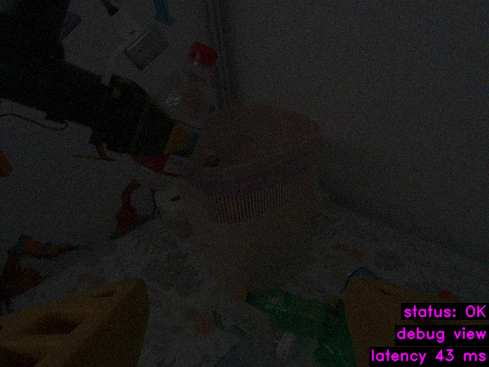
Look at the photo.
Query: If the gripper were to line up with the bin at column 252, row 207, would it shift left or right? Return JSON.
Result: {"answer": "right"}
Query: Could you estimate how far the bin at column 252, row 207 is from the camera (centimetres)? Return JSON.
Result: {"answer_cm": 45.8}
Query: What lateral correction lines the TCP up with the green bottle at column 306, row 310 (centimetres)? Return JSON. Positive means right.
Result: {"right_cm": 9.9}
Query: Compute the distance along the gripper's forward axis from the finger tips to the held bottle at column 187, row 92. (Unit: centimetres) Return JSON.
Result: {"answer_cm": 27.6}
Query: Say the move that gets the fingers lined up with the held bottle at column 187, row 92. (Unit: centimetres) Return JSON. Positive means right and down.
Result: {"right_cm": -6.5, "down_cm": -1.5}
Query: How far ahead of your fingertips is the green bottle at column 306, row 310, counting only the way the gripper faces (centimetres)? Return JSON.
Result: {"answer_cm": 27.9}
